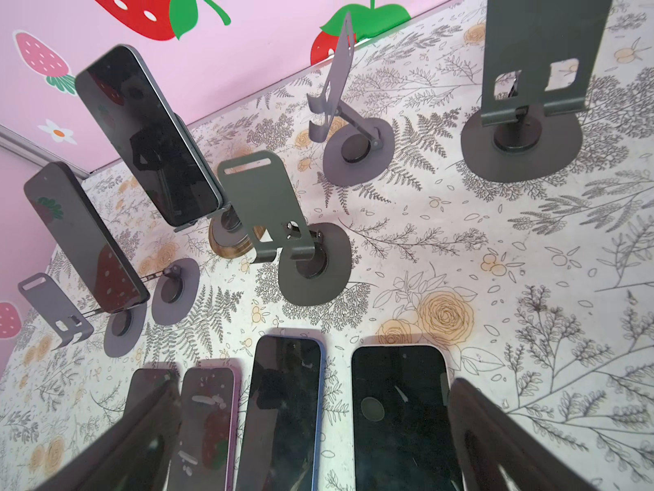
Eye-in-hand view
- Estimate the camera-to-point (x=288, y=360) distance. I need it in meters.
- 0.246 m
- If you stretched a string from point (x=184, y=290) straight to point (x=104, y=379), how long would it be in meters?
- 0.156 m
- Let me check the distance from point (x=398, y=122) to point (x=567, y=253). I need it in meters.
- 0.187 m
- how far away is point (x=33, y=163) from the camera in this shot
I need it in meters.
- 0.592 m
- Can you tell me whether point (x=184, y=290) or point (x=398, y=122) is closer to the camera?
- point (x=398, y=122)
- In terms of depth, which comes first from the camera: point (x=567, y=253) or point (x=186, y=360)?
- point (x=567, y=253)
